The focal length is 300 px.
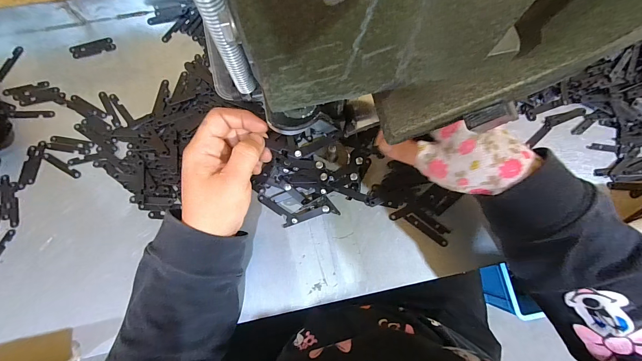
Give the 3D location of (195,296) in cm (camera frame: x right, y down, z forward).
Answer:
(-10.4, 9.7, 24.7)

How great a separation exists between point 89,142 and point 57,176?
0.164 feet

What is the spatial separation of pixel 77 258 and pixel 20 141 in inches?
6.19

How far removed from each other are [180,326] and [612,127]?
517 millimetres

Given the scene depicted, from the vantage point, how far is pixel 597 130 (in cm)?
35.8

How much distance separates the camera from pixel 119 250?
0.326 metres

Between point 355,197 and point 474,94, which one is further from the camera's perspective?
point 355,197

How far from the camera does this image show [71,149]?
34.6 cm

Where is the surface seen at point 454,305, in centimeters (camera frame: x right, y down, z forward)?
(21.1, 19.7, 47.0)

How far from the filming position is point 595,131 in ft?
1.172

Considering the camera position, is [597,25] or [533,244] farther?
[533,244]

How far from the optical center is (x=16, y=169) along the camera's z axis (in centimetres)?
34.0

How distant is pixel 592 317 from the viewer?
223 millimetres

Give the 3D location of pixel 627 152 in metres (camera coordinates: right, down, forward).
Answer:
(0.364, -0.033, 0.353)

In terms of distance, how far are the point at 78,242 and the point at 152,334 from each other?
17.1cm

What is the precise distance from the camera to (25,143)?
34.6 centimetres

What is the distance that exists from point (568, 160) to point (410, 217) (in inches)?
8.01

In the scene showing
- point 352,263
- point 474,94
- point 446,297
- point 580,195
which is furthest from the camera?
point 446,297

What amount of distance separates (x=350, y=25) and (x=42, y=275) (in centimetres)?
42.1

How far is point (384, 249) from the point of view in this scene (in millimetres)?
325

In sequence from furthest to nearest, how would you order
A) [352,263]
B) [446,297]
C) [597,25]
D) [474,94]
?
[446,297], [352,263], [474,94], [597,25]

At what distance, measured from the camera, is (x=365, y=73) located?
9.9 cm

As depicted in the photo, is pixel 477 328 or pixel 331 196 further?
pixel 477 328
